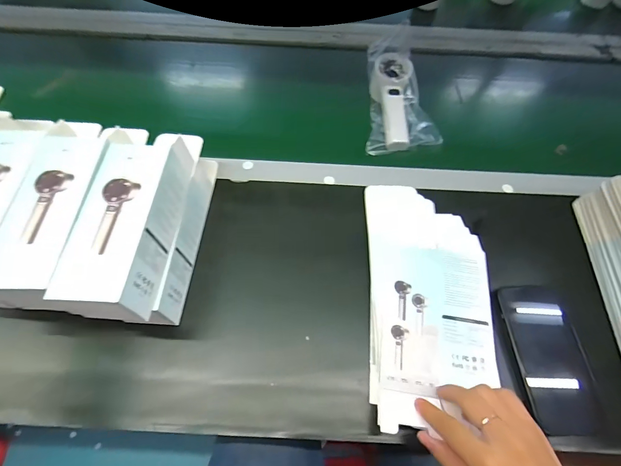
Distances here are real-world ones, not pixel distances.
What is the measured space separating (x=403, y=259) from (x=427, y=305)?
0.058 metres

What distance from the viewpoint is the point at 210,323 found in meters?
0.382

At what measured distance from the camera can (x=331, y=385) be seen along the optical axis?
35.5cm

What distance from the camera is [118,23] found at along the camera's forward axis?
0.673 m

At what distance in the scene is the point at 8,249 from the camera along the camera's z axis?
274mm

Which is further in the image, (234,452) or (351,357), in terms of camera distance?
(234,452)

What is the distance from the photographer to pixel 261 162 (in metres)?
0.483

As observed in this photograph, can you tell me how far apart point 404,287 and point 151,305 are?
26.2cm

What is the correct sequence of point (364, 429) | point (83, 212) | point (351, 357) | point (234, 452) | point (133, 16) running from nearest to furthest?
point (83, 212), point (364, 429), point (351, 357), point (234, 452), point (133, 16)

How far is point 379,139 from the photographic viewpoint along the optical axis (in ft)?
1.682

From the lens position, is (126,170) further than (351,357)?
No

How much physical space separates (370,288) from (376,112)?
0.309m

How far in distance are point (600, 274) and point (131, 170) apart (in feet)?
1.770

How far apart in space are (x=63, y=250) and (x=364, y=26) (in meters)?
0.618

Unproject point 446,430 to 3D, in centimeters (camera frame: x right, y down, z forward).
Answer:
(11.1, 16.0, 26.9)

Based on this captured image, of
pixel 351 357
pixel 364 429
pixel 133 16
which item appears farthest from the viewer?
pixel 133 16

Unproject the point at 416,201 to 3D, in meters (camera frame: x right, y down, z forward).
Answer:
(0.140, -0.042, 0.437)

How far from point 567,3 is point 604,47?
26.7 cm

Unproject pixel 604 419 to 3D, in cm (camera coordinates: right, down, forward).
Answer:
(29.3, 18.5, 33.0)

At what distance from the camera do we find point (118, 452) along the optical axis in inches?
36.41

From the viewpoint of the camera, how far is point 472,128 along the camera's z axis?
1320 millimetres

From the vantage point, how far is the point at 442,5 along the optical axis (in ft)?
3.502
